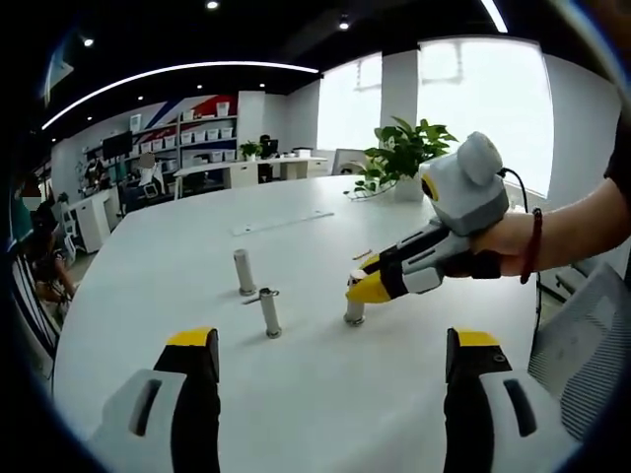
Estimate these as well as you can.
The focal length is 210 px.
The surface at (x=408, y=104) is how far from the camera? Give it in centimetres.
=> 223.3 centimetres, roughly.
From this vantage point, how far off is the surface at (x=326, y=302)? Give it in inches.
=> I'd say 10.8 inches.
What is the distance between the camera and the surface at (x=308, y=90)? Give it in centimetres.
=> I'd estimate 413.1 centimetres.
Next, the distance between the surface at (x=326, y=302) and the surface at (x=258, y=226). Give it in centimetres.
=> Around 31.5 centimetres.
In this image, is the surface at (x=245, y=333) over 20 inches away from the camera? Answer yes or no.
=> no
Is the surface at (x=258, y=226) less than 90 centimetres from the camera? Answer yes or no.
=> yes
